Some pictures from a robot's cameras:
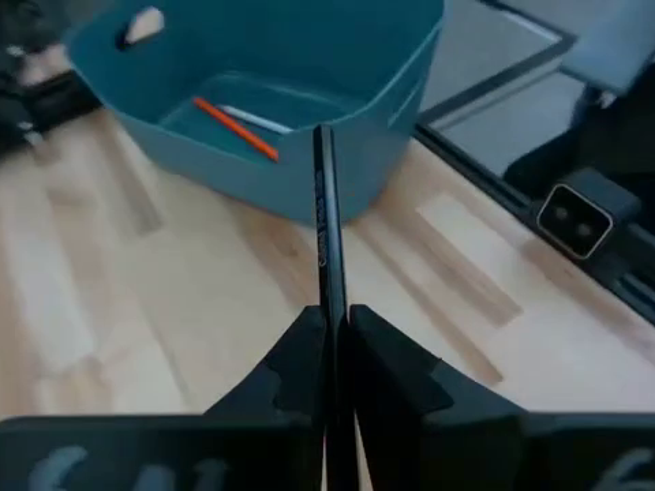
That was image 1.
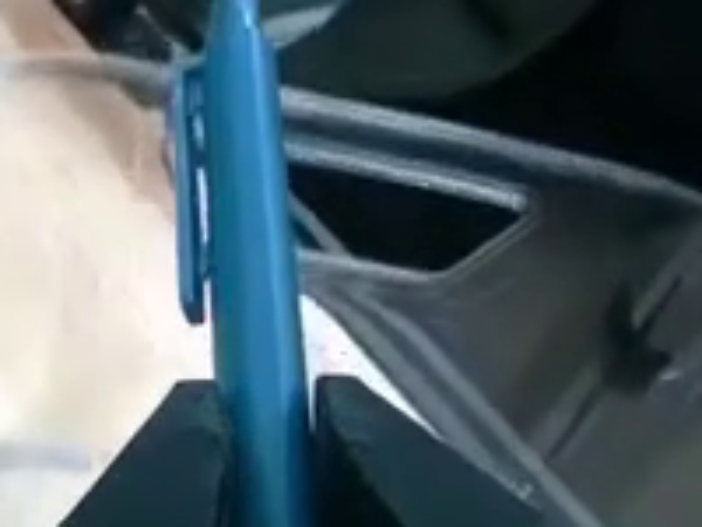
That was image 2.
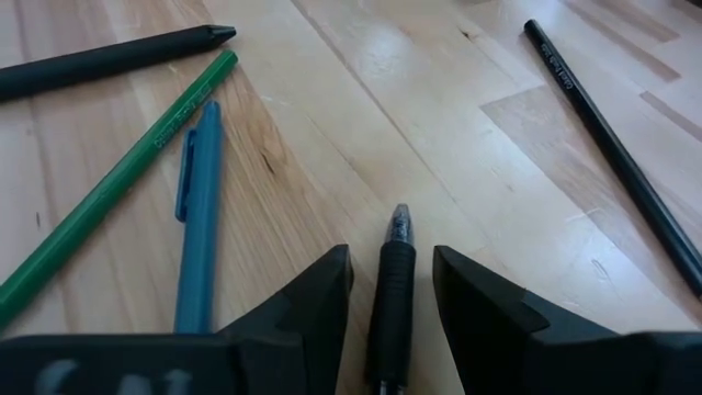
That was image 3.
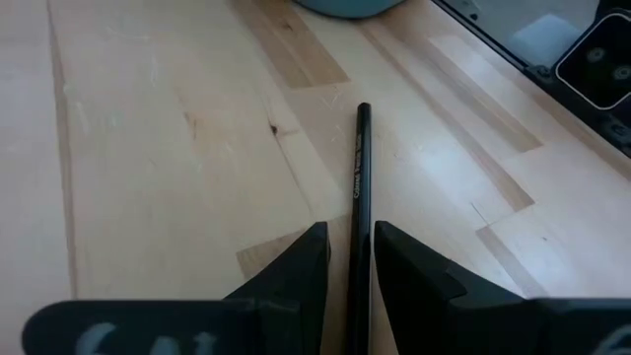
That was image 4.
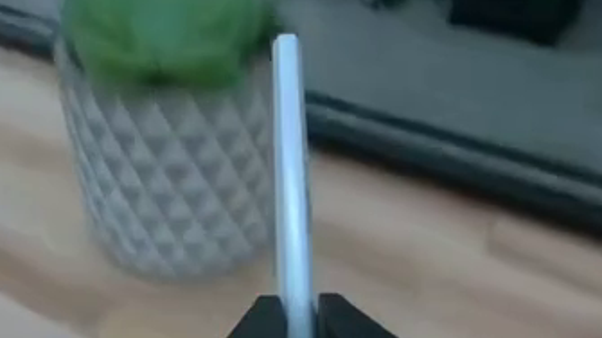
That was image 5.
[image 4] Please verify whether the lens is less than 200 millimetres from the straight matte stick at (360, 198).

yes

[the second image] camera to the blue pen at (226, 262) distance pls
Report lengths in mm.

108 millimetres

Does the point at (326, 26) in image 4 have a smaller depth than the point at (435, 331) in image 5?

yes

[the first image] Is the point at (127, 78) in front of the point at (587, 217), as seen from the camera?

no

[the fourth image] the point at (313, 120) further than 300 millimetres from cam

no

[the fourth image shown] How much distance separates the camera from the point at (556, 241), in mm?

111 millimetres

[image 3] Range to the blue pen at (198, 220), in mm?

84 millimetres

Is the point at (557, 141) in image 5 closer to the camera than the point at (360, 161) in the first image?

no

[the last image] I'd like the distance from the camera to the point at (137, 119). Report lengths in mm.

275 millimetres

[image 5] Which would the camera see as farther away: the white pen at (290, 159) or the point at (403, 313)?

the point at (403, 313)

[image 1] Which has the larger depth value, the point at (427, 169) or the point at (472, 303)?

the point at (427, 169)

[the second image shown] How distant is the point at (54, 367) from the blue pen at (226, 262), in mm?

195 millimetres

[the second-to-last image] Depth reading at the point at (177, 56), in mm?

117 millimetres

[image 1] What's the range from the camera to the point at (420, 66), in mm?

303 millimetres

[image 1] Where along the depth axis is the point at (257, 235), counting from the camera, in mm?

364 millimetres

